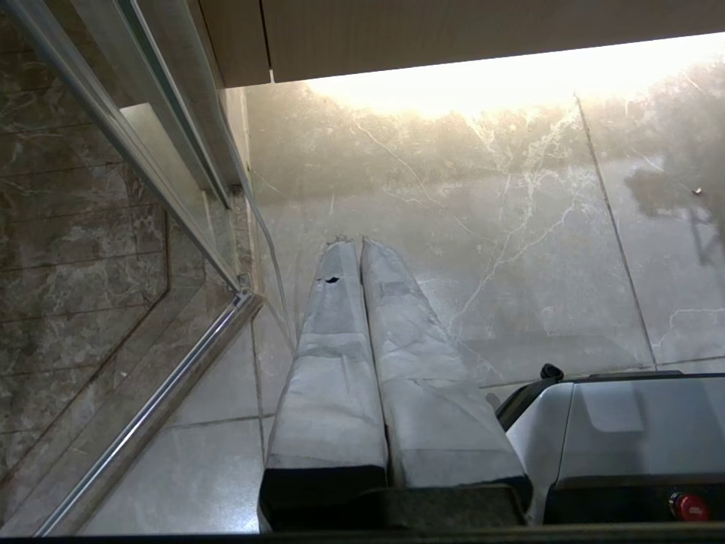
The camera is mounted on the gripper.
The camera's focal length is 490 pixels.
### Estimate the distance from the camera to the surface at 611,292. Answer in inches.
Approx. 30.9 in.

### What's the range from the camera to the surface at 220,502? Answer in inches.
Approx. 25.5 in.

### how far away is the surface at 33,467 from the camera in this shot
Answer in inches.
Approx. 24.0 in.

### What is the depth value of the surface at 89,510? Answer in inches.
Approx. 24.5 in.

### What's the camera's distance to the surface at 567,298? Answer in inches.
Approx. 30.5 in.

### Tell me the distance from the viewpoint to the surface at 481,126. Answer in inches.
Approx. 33.2 in.

